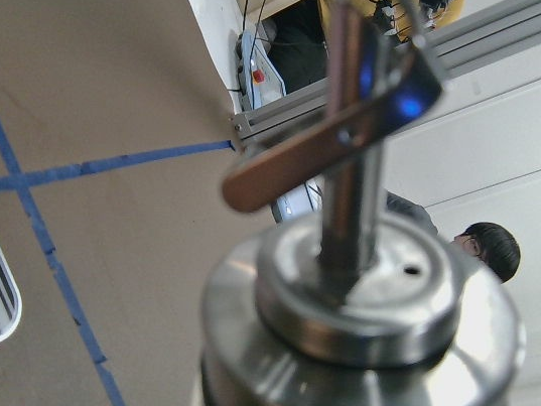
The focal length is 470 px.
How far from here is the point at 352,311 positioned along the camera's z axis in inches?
4.44

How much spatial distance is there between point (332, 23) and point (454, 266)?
72mm

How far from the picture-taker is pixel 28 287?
0.284 metres

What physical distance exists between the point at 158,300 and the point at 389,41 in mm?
328

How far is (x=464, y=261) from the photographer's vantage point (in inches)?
5.19

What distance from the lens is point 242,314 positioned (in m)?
0.127

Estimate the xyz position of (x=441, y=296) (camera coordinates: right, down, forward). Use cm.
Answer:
(4.3, 2.4, 11.6)

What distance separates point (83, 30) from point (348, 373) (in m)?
0.410

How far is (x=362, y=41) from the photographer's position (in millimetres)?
106

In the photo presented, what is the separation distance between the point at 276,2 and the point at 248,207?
1261mm

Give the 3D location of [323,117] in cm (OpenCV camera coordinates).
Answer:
(1.4, -2.3, 12.4)

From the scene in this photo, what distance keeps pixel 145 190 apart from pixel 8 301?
0.620 feet

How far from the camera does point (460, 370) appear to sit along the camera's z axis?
11.0 centimetres

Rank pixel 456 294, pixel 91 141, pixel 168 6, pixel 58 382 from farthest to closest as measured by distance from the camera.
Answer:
1. pixel 168 6
2. pixel 91 141
3. pixel 58 382
4. pixel 456 294

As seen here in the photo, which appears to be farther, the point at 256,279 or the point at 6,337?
the point at 6,337

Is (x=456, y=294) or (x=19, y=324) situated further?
(x=19, y=324)

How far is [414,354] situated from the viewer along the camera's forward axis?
0.358ft

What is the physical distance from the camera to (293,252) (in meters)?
0.135

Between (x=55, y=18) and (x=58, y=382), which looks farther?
(x=55, y=18)

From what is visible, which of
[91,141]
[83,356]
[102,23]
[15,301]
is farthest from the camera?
[102,23]

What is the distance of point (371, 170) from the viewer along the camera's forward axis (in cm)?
11.6

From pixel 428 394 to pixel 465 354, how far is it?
0.62 inches

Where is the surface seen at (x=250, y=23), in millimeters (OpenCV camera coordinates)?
(-55, -489, 1282)
